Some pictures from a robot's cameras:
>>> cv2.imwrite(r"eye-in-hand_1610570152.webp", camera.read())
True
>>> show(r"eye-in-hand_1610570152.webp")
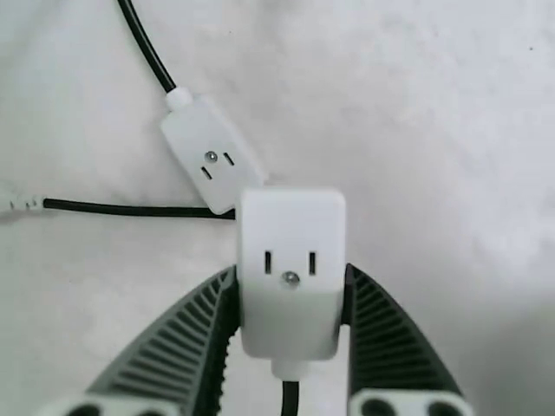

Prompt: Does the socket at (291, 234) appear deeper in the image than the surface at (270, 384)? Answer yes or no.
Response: no

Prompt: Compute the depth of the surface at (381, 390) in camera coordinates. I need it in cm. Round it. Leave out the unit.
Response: 8

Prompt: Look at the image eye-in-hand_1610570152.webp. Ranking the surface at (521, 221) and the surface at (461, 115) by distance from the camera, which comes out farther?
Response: surface at (521, 221)

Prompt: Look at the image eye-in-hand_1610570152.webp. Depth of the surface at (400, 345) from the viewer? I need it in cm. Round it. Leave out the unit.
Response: 9

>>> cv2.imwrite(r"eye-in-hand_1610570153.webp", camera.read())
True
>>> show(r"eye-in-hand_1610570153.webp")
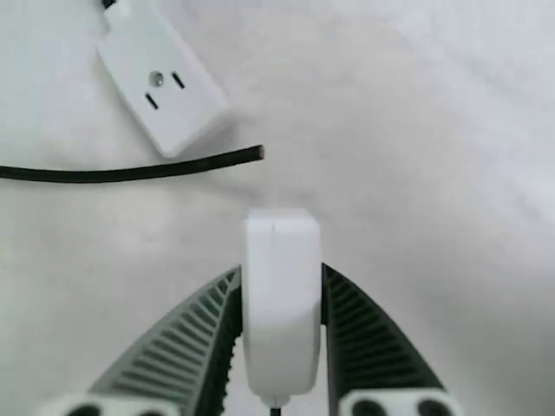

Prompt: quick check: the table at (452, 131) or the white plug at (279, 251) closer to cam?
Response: white plug

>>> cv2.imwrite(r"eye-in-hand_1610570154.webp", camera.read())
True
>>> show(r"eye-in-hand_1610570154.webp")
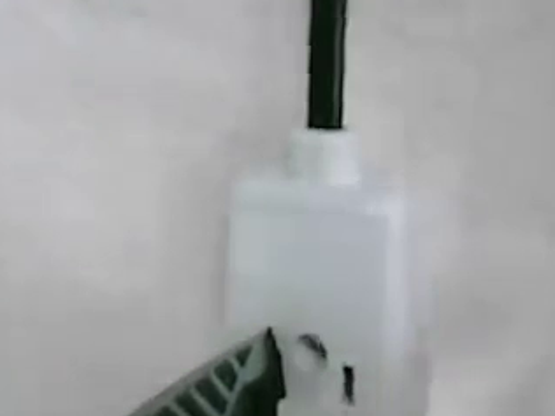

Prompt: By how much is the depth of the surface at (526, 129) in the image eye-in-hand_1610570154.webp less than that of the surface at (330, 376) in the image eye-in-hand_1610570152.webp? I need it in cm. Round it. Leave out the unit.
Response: 12

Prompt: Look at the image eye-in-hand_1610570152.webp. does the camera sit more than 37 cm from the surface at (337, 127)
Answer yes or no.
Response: no

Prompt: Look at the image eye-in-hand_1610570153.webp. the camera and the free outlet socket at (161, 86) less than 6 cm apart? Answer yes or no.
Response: no

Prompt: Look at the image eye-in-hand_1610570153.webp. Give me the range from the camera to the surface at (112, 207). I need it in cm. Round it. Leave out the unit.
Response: 15

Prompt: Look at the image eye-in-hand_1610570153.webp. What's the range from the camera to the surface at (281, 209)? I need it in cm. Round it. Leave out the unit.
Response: 15

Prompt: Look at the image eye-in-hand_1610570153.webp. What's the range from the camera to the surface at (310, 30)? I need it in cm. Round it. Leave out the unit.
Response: 13

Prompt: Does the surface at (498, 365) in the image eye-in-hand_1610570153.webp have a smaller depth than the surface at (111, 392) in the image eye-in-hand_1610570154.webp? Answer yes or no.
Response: no

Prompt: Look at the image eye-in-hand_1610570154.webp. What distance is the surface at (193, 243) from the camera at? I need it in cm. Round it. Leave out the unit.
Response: 12

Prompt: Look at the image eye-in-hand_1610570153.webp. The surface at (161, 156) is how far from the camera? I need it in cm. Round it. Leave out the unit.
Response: 15

